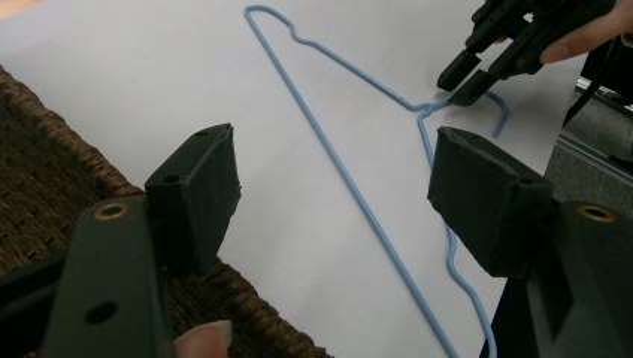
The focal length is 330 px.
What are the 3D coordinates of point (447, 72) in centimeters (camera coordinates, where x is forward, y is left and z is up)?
(31.5, -12.7, 10.5)

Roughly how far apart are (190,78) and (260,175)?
0.12 meters

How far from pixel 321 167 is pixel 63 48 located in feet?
0.88

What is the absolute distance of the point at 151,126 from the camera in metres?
0.27

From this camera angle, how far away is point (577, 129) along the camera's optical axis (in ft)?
4.27

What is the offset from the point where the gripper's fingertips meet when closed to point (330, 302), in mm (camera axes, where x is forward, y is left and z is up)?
(108, -5, -86)

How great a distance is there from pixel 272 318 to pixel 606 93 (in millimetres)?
1819

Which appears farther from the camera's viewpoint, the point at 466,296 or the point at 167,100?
the point at 167,100

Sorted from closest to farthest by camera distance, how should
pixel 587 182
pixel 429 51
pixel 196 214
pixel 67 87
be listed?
pixel 196 214 → pixel 67 87 → pixel 429 51 → pixel 587 182

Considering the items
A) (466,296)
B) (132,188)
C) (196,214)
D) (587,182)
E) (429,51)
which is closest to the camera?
(196,214)

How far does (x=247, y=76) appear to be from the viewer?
1.017 ft

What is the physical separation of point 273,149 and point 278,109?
0.04 m

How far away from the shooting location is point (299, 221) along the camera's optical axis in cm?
24.2

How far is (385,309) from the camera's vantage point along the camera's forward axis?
0.22 m

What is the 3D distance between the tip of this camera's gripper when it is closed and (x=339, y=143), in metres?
0.18

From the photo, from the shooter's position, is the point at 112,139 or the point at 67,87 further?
the point at 67,87

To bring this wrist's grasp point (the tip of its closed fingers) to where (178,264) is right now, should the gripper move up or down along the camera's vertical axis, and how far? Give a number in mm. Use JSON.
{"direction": "down", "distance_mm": 27}

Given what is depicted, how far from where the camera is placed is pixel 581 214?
0.07 meters

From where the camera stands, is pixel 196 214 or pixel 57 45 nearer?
pixel 196 214

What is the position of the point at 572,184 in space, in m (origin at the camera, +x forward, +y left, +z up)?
(1.155, -0.920, -0.018)

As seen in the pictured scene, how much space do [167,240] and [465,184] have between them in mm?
83

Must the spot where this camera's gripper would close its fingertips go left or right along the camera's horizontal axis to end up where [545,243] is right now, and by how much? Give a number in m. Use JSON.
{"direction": "right", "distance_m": 0.047}

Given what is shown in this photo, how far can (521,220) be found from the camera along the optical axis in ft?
0.26

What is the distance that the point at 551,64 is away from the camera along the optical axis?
1.239 ft

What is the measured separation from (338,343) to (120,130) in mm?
232

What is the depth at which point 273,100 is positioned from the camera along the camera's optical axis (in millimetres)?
299

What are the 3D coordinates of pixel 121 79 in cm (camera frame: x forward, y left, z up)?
(28.9, 17.5, 8.9)
